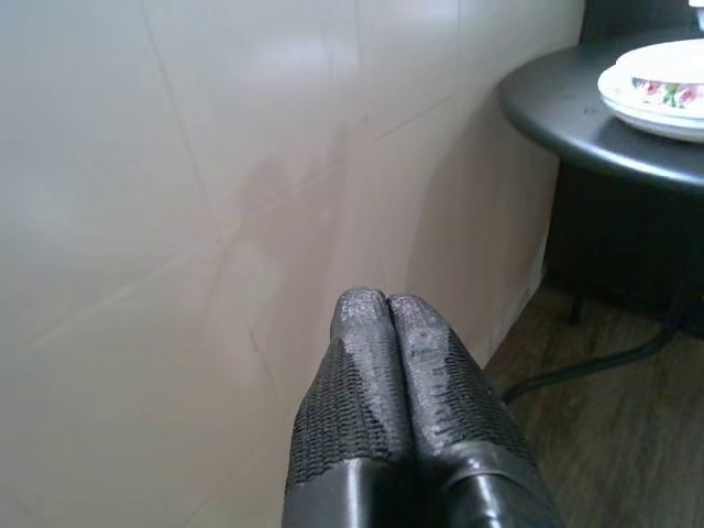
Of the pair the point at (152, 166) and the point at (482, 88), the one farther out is the point at (482, 88).
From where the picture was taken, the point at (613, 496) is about 79.6 centimeters away.
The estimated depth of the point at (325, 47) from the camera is 37.5 centimeters.
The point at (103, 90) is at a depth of 25.0 centimeters.
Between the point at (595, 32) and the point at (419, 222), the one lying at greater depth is the point at (595, 32).
